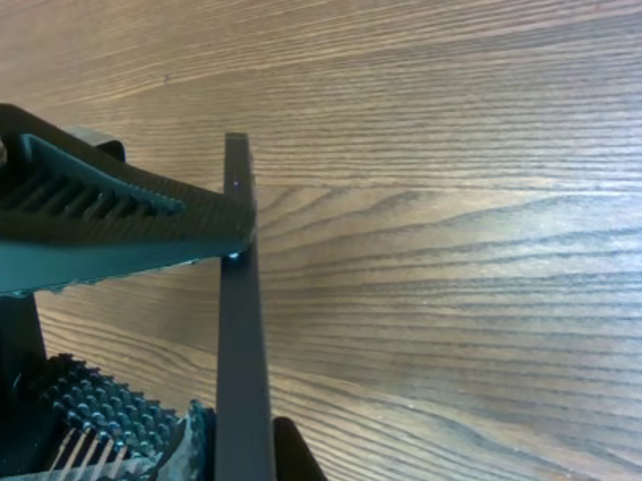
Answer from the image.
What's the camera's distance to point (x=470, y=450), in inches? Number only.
10.9
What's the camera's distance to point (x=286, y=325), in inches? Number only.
13.3
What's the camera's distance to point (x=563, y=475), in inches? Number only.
10.2
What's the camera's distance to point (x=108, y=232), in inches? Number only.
3.7
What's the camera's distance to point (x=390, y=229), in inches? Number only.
12.5
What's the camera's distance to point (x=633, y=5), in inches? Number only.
11.0
